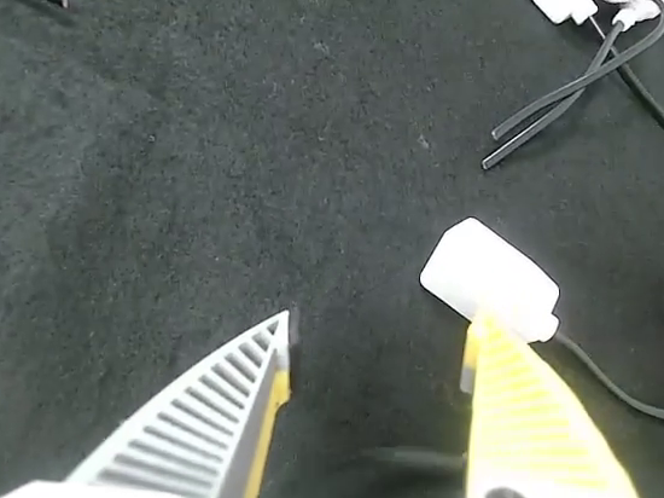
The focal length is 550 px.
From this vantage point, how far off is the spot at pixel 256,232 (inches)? 8.2 inches
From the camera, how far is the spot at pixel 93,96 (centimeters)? 20.9 centimeters
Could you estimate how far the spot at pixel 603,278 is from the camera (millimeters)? 245 millimeters
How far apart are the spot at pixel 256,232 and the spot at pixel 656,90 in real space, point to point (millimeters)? 230 millimeters
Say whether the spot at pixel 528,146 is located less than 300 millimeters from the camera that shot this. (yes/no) Yes
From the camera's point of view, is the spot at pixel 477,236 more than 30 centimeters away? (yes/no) No
